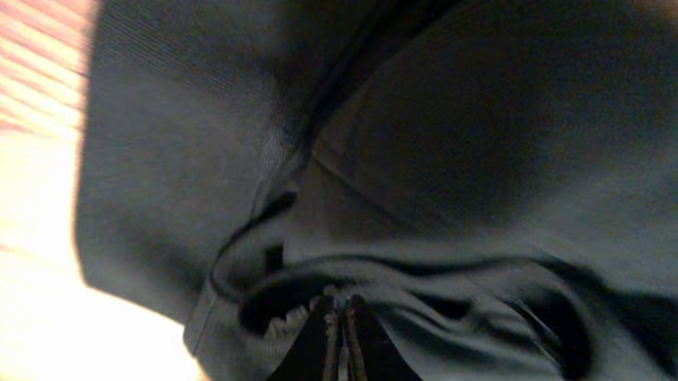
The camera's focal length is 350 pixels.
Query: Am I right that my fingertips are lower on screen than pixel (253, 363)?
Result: No.
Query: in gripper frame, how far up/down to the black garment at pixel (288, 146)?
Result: 1.3 inches up.
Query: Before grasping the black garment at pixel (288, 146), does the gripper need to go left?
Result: Yes.
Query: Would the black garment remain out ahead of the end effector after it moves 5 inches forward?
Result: No.
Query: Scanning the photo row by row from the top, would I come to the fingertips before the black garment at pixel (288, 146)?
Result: No.
